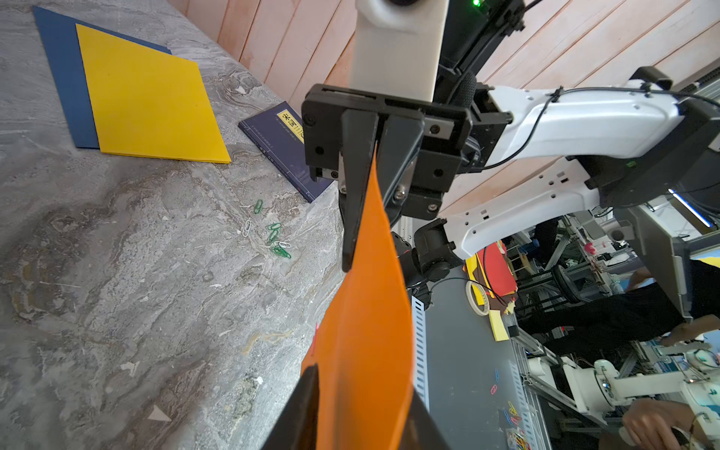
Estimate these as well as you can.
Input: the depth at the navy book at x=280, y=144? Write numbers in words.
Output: Four hundred seventy-six millimetres.
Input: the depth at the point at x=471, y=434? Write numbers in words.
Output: Four hundred fifty-two millimetres.
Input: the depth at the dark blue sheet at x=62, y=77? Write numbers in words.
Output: Three hundred six millimetres.
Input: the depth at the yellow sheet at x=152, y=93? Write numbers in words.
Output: Three hundred seventy millimetres.
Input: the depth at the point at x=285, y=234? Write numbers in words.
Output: Four hundred four millimetres.
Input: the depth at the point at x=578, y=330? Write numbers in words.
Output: One thousand nine hundred eighty-three millimetres.
